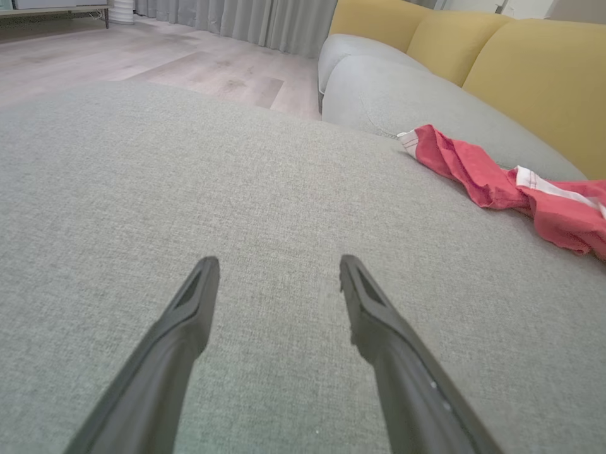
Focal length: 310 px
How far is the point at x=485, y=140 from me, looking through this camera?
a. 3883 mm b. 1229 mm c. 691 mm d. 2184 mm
c

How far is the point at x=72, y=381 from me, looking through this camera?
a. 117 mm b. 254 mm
a

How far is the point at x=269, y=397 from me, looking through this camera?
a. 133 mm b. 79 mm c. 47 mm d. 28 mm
a

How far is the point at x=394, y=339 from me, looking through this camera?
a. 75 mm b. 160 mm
a

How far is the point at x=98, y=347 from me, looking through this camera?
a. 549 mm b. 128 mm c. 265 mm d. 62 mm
b

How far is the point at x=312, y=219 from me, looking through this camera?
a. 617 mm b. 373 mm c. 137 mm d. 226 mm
d

